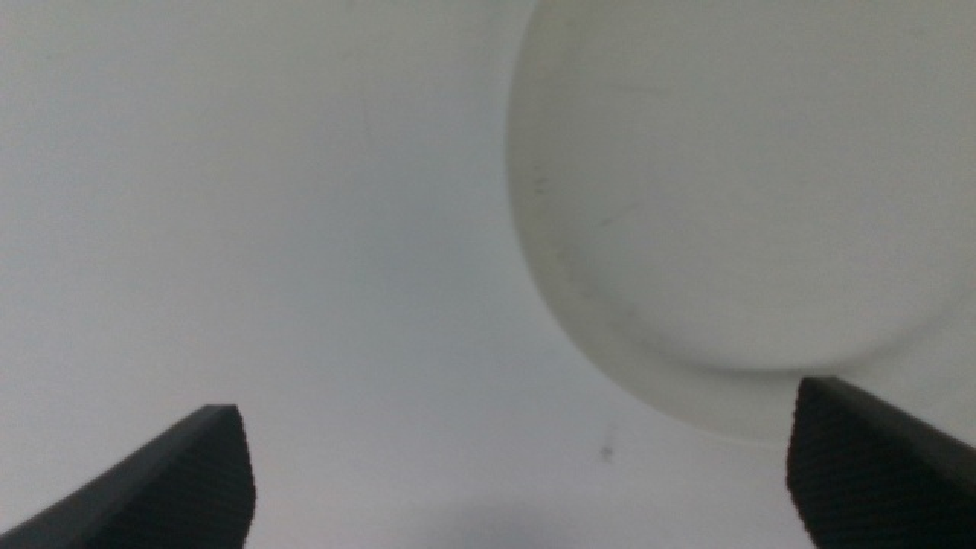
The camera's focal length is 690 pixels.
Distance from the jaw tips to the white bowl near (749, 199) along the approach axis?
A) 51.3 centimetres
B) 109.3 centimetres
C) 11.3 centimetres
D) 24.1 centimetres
C
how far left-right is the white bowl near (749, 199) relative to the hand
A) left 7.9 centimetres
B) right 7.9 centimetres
B
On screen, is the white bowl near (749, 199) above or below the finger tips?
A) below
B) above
B
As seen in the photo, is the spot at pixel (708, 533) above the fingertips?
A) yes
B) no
B
